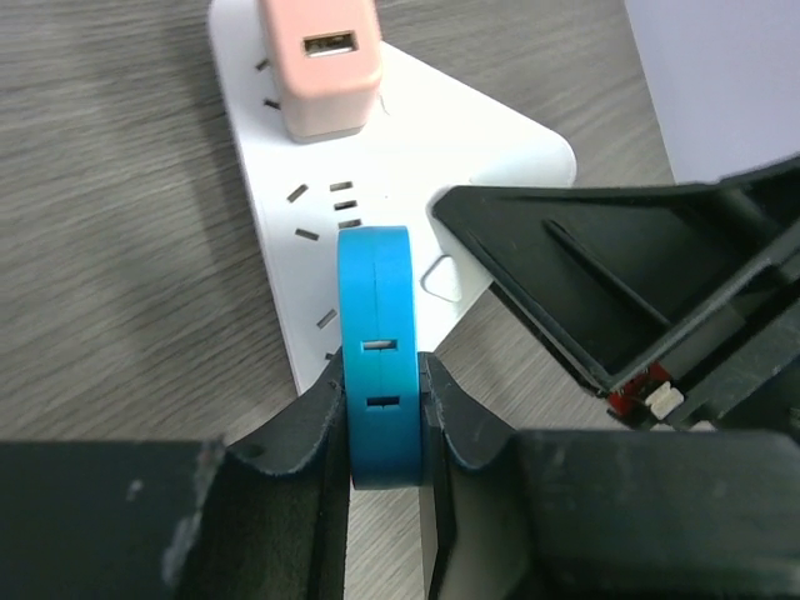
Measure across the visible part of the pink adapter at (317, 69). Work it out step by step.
True size ≈ 2.5 cm
Edge pixels: (274, 71), (382, 66)
Size in the image = √((382 − 274)² + (71 − 66)²) = 108 px
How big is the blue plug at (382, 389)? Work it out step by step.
True size ≈ 6.5 cm
Edge pixels: (374, 226), (387, 488)
Size in the image = √((387 − 374)² + (488 − 226)²) = 262 px
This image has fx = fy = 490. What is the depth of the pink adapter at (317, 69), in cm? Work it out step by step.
Depth = focal length × true size / size in the image = 490 × 2.5 / 108 = 11.3 cm
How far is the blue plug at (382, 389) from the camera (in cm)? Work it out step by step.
Depth = focal length × true size / size in the image = 490 × 6.5 / 262 = 12.2 cm
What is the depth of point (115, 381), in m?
0.151
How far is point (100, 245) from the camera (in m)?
0.151
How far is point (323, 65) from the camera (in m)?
0.114
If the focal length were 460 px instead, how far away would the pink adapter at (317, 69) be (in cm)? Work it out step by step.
Depth = focal length × true size / size in the image = 460 × 2.5 / 108 = 10.6 cm
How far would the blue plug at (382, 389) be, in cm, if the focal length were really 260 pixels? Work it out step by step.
Depth = focal length × true size / size in the image = 260 × 6.5 / 262 = 6.5 cm
